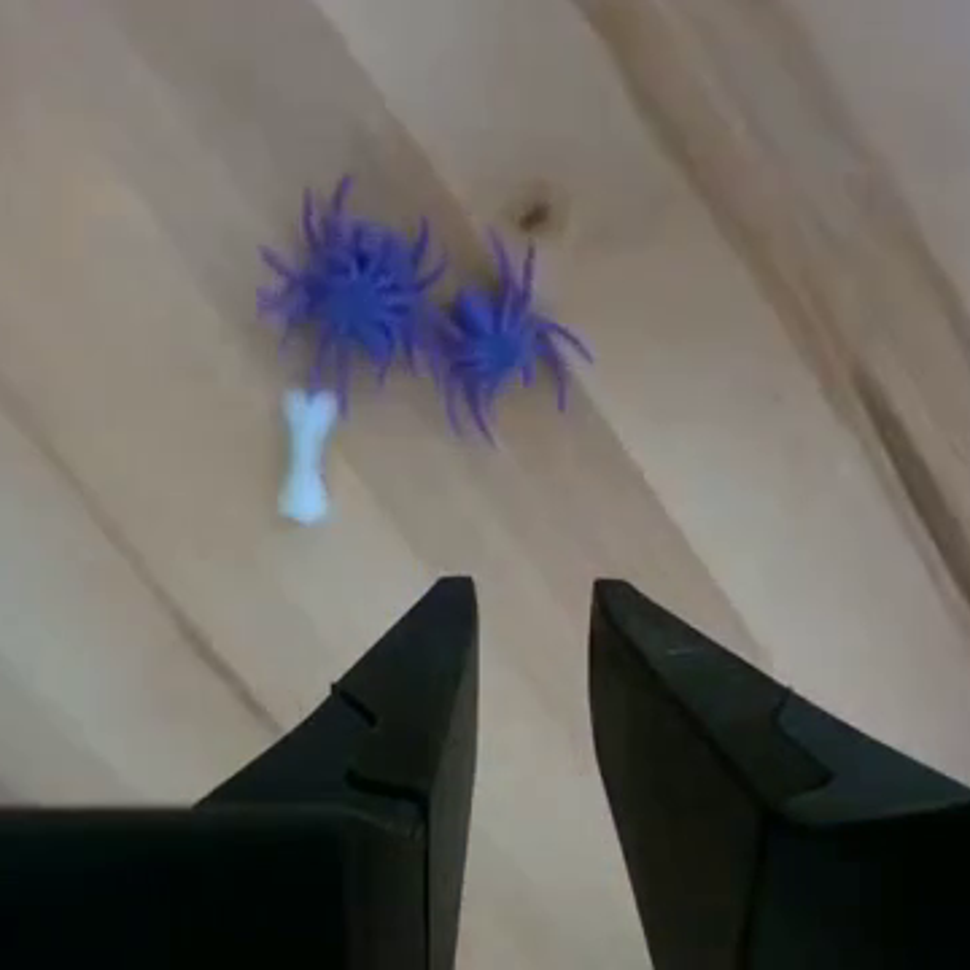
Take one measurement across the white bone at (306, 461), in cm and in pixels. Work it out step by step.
Actual size ≈ 2.5 cm
Edges: (303, 524), (310, 395)
Size in the image = √((310 − 303)² + (524 − 395)²) = 129 px
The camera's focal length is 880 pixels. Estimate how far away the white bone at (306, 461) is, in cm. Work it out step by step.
Distance from the camera = focal length × actual size / size in the image = 880 × 2.5 / 129 = 17.1 cm
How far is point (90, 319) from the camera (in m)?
0.156
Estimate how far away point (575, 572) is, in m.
0.165
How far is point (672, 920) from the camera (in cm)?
7.9
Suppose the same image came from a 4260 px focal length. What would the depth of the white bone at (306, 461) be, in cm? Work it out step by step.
Distance from the camera = focal length × actual size / size in the image = 4260 × 2.5 / 129 = 82.6 cm
